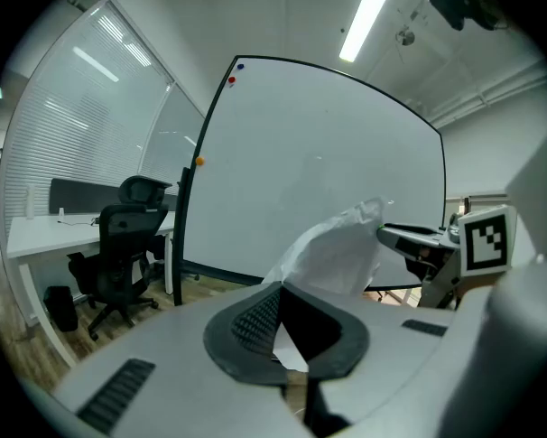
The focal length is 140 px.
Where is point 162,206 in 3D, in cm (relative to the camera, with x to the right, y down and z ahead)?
(-69.1, -7.5, 71.5)

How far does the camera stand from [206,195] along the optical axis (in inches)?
16.41

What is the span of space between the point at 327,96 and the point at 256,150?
35.7 cm

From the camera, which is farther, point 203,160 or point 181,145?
point 181,145

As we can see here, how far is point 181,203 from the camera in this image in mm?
415

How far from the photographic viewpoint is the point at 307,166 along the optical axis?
40.7cm

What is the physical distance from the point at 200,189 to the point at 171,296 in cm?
141.4

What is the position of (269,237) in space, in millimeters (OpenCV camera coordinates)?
(-13, 57, 423)

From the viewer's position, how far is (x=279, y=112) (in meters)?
0.396

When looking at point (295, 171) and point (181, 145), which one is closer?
point (295, 171)

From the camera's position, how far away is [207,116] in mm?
397

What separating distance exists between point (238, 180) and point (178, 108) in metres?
1.968

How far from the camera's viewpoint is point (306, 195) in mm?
413

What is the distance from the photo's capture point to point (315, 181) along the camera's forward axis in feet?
1.347

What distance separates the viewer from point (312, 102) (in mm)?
391

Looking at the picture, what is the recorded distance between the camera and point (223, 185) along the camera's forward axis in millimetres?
414

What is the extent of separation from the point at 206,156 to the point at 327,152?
40.3cm

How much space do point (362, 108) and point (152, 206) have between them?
1.126m

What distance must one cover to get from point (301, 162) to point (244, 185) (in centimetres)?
19.7

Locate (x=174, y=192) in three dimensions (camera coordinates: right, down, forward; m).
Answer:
(-1.416, -0.368, 1.703)

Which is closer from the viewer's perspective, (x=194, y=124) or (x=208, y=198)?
(x=208, y=198)
